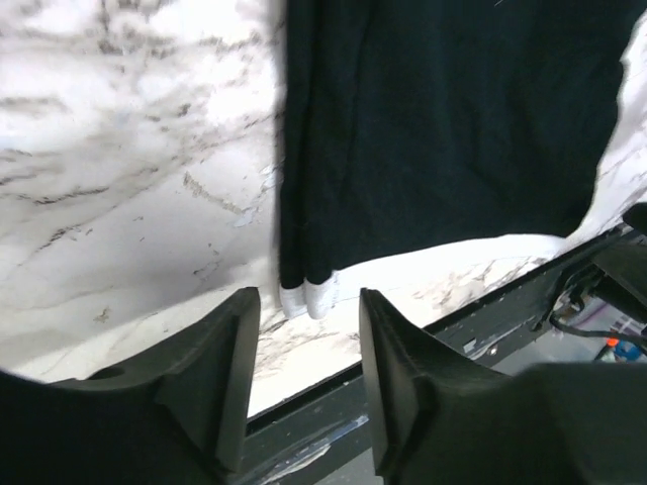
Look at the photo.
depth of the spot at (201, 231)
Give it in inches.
Around 5.4 in.
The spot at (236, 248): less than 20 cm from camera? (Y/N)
Y.
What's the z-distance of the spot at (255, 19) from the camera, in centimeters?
Around 10.9 cm.
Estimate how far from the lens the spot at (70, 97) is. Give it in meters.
Around 0.096 m.
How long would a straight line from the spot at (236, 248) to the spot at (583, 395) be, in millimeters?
Around 131 mm.
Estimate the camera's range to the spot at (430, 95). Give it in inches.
Around 5.7 in.
